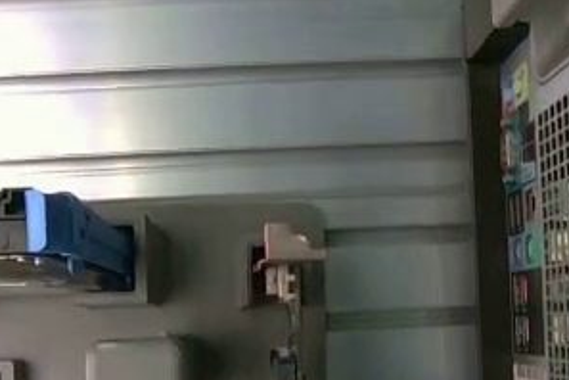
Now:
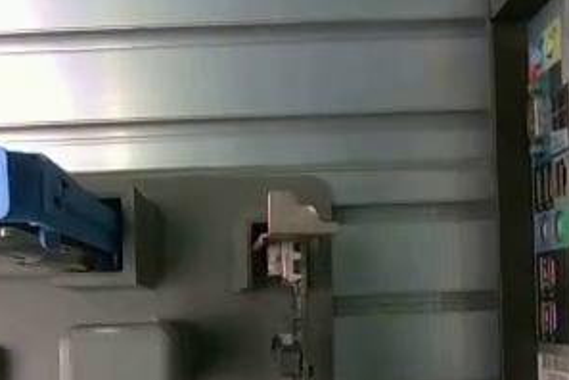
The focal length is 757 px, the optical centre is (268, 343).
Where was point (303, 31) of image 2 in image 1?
[297, 72]
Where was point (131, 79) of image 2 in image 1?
[139, 116]
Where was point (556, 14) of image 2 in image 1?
[524, 58]
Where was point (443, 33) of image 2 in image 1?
[424, 72]
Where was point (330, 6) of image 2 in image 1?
[321, 49]
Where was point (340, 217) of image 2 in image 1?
[331, 241]
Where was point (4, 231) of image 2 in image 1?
[38, 260]
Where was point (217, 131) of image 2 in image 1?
[219, 162]
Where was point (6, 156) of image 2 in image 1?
[43, 198]
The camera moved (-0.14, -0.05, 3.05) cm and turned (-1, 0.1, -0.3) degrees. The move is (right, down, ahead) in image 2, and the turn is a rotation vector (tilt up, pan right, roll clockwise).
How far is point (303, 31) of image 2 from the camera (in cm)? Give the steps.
In image 1: (297, 72)
Lens distortion: small
With the camera's turn undone = (297, 72) rotated by (1, -0.1, 0.3) degrees = (297, 57)
Disparity in y = 57 - 31 = 26 px
Pixels from centre = 57 - 343 = -286 px
Depth = (focal length × move down - pixels from centre × move ahead) / disparity = (757 × (-0.05) - (-286) × 3.05) / 26 = (-37.85 - (-872.3)) / 26 = 834.45 / 26 = 32.1 cm
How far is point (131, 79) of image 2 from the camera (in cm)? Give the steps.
In image 1: (139, 116)
Lens distortion: small
With the camera's turn undone = (139, 116) rotated by (1, -0.1, 0.3) degrees = (138, 101)
Disparity in y = 101 - 79 = 22 px
Pixels from centre = 101 - 343 = -242 px
Depth = (focal length × move down - pixels from centre × move ahead) / disparity = (757 × (-0.05) - (-242) × 3.05) / 22 = (-37.85 - (-738.1)) / 22 = 700.25 / 22 = 31.8 cm
